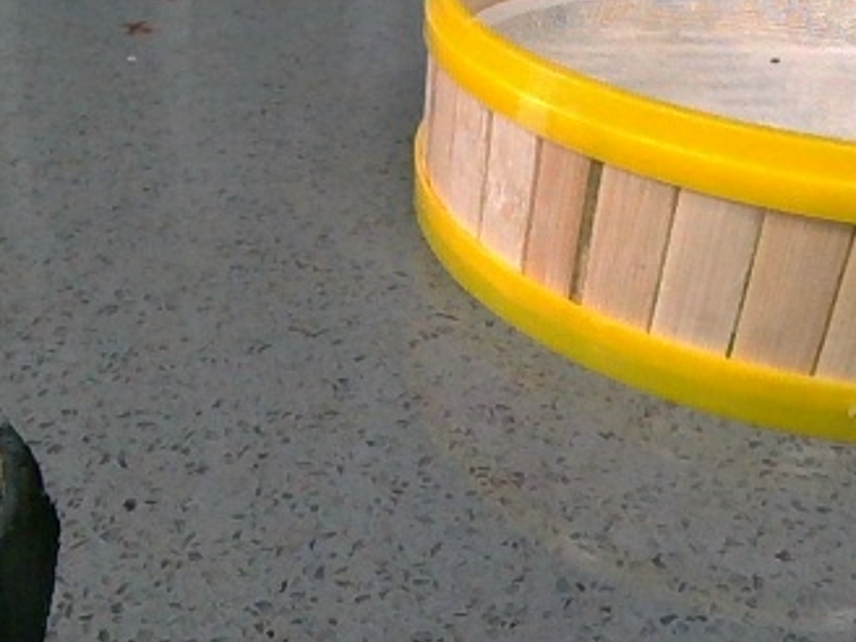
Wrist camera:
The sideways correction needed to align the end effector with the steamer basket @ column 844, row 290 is eight centimetres right.
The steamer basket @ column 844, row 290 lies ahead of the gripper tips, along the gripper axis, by ten centimetres.
